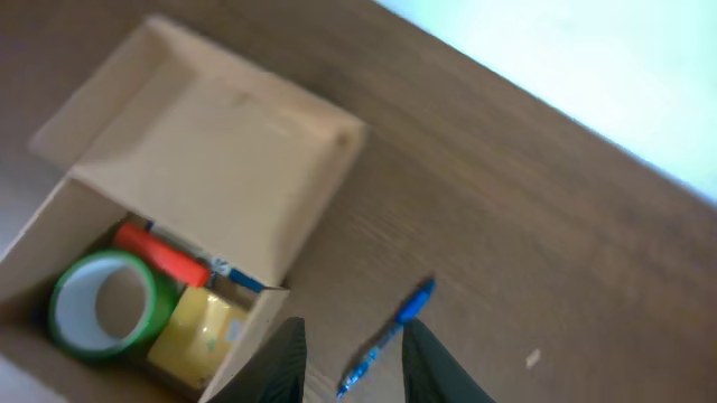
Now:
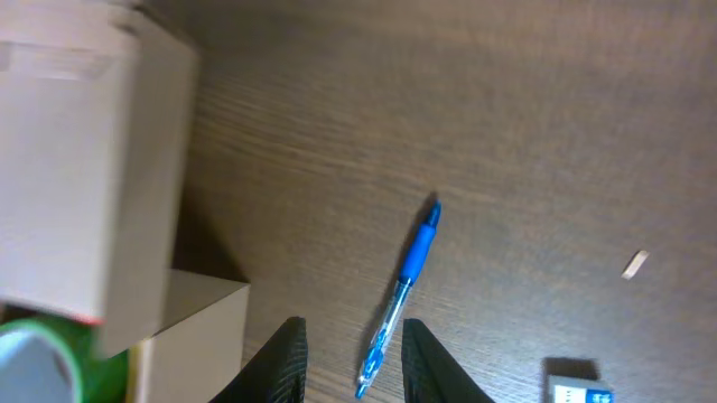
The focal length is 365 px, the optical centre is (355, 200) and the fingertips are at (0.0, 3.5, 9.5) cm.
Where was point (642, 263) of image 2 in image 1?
[537, 358]
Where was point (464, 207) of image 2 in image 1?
[447, 290]
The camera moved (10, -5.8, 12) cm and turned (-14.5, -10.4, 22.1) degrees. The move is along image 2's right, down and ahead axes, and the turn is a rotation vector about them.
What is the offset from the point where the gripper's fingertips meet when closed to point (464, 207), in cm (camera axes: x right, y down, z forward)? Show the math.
Same point in image 1: (447, 290)
Lens distortion: small
Without the rotation = (447, 290) rotated by (14.5, 10.4, -22.1) degrees = (529, 145)
Shift in x = 529 - 464 = 65 px
Pixels from centre = 529 - 355 = 174 px
Depth = (focal length * move right - pixels from centre * move ahead) / shift = (365 * 10 - 174 * 12) / 65 = (3650 - 2088) / 65 = 1562 / 65 = 24.0 cm
Right of the camera = (x - centre x) * depth / focal length = (464 - 355) * 24.0 / 365 = 7.2 cm
Down from the camera = (y - centre y) * depth / focal length = (207 - 200) * 24.0 / 365 = 0.5 cm
Offset = (right, down, depth) - fingertips = (7.2, 0.5, 24.0) - (0.0, 3.5, 9.5) = (7.2, -3.0, 14.5) cm
Would the fingertips close on that exact spot? no
